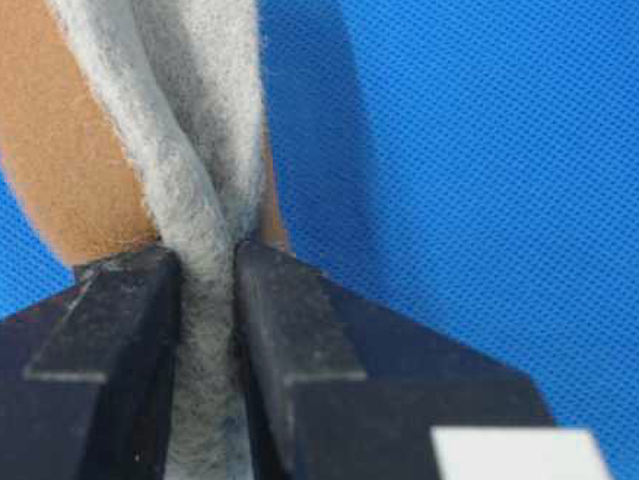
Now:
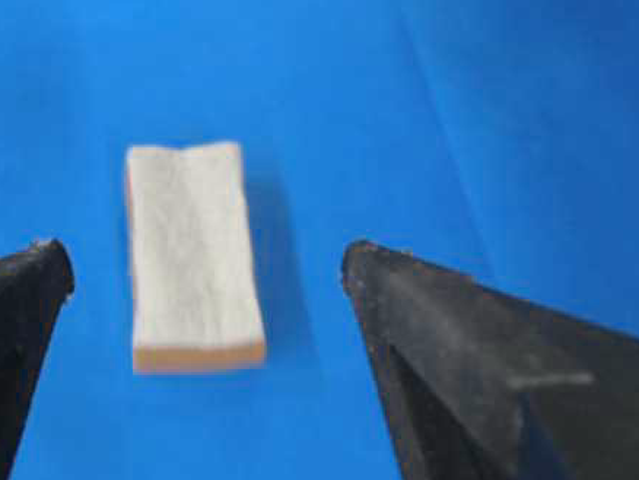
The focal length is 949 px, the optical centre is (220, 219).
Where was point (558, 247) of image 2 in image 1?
out of view
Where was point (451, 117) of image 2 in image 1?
out of view
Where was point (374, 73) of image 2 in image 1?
out of view
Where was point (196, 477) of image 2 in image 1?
out of view
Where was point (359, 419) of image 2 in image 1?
out of view
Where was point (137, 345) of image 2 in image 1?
out of view
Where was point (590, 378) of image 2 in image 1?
on the gripper
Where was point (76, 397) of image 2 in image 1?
out of view
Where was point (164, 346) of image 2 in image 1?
out of view
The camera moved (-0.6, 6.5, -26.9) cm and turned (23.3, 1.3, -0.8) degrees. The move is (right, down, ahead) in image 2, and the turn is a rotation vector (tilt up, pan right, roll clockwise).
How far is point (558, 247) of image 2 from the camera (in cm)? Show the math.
Same point in image 1: out of view, so can't triangulate
Depth by eye: about 45.2 cm
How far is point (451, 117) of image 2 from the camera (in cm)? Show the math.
Same point in image 1: out of view, so can't triangulate
Depth by eye: about 49.2 cm
